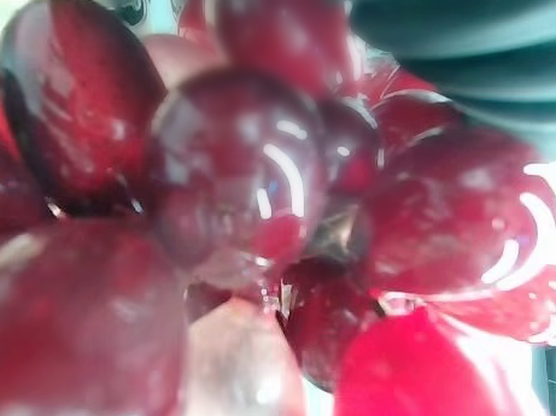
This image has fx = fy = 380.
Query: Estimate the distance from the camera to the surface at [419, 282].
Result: 69 mm
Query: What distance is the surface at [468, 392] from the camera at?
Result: 66 mm
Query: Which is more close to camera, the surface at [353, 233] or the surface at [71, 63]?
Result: the surface at [71, 63]
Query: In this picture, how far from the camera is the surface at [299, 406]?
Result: 69 mm
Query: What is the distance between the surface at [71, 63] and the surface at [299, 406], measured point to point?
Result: 68 mm
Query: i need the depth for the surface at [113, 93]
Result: 54 mm
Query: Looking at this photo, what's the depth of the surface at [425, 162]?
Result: 63 mm
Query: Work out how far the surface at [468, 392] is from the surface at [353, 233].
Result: 32 mm
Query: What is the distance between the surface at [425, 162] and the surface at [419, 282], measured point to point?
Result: 21 mm
